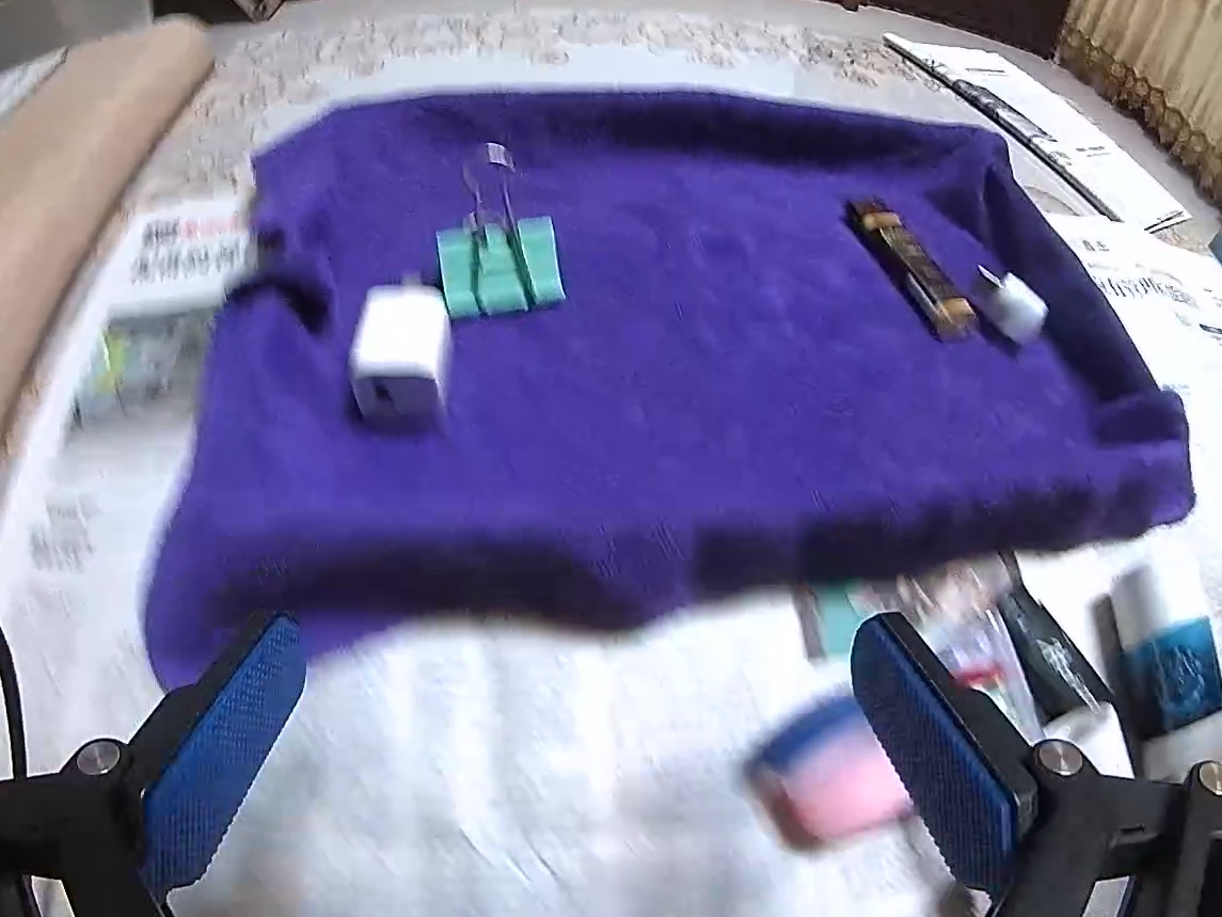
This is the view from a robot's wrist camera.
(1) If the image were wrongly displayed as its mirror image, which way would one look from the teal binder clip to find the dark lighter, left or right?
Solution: Left
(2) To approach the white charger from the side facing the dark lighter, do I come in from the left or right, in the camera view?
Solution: Right
